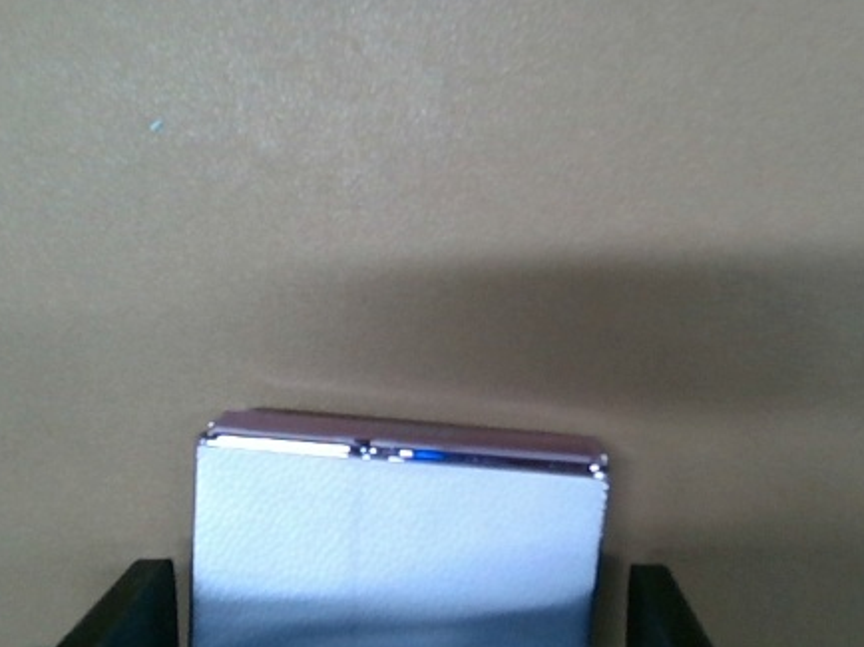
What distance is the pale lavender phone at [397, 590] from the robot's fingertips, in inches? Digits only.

1.2

